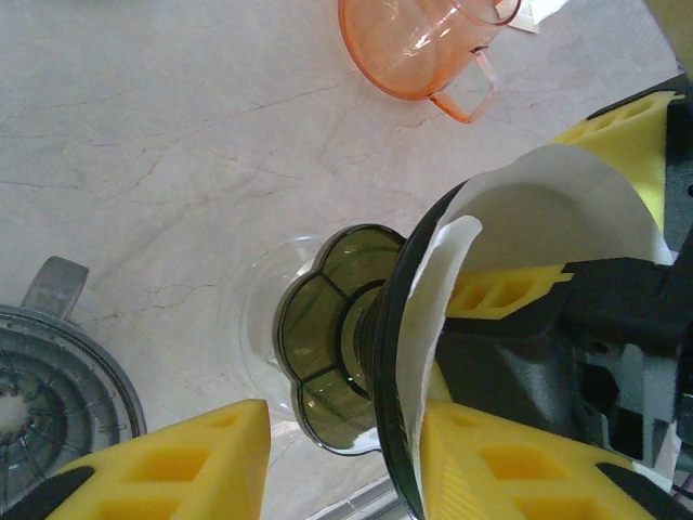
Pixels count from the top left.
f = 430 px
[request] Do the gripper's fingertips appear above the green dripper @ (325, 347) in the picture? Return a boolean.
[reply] false
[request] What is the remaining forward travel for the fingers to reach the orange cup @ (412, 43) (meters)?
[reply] around 0.297 meters
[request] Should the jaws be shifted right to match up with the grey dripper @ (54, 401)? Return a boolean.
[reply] false
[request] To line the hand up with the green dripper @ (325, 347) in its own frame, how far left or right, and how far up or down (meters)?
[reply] left by 0.006 meters, then down by 0.028 meters
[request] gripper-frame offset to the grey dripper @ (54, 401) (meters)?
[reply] left by 0.133 meters, then down by 0.071 meters, then forward by 0.079 meters
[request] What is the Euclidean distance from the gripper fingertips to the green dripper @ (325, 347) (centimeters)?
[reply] around 6.9 centimeters
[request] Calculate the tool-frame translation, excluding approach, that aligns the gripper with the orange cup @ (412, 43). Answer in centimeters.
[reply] right by 5.5 centimeters, then up by 8.0 centimeters
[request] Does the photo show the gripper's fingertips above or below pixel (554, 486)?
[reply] above
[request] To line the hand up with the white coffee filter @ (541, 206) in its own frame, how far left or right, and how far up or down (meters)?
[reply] right by 0.057 meters, then up by 0.034 meters
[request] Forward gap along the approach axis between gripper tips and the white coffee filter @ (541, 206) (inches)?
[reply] around 1.8 inches
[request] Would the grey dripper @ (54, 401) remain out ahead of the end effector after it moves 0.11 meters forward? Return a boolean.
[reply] false
